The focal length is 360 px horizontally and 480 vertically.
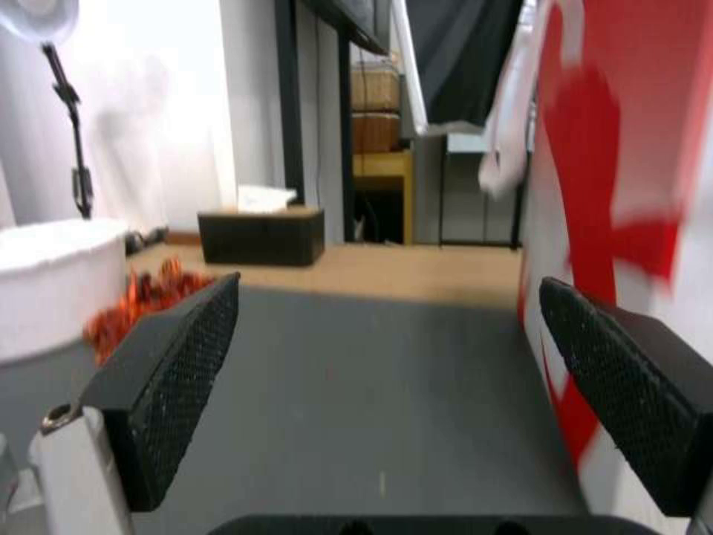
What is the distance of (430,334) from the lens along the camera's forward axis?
44.9 centimetres

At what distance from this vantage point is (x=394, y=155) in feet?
8.10

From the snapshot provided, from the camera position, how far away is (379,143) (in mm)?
2516

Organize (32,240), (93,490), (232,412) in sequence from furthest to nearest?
(32,240), (232,412), (93,490)

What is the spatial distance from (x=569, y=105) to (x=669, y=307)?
0.14m

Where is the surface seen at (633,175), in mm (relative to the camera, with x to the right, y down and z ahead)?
(147, -37, 191)

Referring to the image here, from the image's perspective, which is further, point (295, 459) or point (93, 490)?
point (295, 459)

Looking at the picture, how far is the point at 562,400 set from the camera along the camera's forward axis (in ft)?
0.95

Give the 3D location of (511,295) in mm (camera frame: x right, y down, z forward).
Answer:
(230, 31, 543)

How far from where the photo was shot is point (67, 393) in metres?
0.37

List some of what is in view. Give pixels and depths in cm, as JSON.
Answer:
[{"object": "bag", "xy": [632, 208], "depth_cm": 19.2}]

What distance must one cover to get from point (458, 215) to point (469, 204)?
0.10 meters

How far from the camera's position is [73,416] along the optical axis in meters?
0.07

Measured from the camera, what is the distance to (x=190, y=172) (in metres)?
0.86

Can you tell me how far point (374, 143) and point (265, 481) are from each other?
2.38 m

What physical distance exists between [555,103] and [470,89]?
0.81 metres

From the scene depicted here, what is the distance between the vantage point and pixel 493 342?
42.4 cm
